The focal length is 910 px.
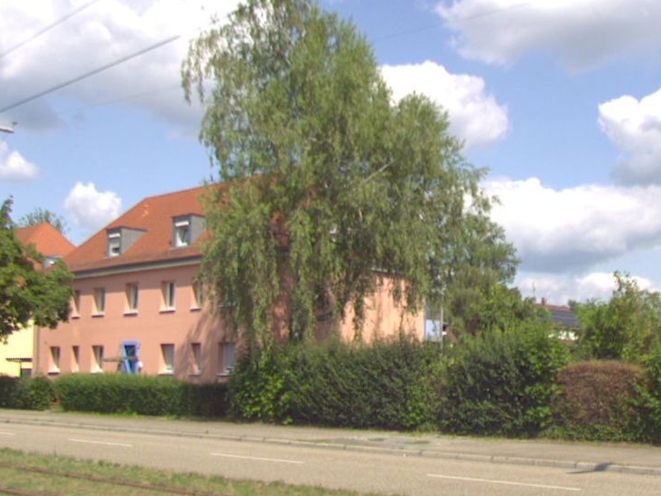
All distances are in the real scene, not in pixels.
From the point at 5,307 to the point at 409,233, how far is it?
62.1 ft

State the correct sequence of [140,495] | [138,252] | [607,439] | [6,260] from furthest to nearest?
[138,252]
[6,260]
[607,439]
[140,495]

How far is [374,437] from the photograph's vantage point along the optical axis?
87.2 feet

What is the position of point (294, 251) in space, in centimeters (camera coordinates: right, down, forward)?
(-121, 13, 3268)

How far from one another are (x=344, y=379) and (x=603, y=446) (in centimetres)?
884

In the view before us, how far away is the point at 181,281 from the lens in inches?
1636

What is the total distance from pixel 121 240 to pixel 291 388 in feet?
82.9

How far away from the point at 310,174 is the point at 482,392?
8846 mm

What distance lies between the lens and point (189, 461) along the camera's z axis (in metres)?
21.5

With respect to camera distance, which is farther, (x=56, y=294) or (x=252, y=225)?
(x=56, y=294)

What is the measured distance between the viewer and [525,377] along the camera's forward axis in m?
22.9

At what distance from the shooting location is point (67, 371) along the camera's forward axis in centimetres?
4842

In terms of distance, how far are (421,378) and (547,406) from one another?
4.28 meters

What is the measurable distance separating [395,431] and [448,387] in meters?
2.05

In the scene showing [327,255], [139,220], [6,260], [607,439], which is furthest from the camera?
[139,220]

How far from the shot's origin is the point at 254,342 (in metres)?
30.4

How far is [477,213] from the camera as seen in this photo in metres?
33.4

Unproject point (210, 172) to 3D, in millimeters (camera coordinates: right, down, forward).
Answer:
(-4034, -2454, 31952)

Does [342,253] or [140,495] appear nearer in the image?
[140,495]

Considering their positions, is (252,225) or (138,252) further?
(138,252)

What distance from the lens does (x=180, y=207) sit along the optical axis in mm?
50472

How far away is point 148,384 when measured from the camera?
4274 cm

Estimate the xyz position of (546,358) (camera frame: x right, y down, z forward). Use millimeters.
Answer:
(5483, 2706, 22562)
